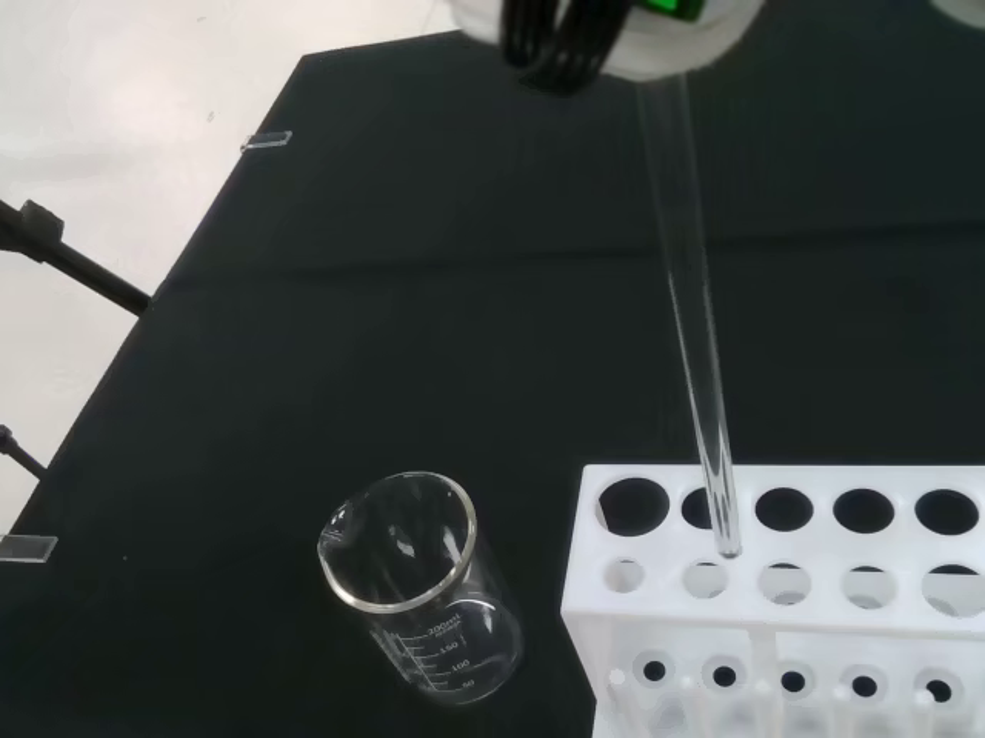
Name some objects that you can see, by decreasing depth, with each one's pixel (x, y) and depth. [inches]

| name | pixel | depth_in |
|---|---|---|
| glass beaker | [407, 554] | 17.5 |
| white test tube rack | [853, 603] | 13.4 |

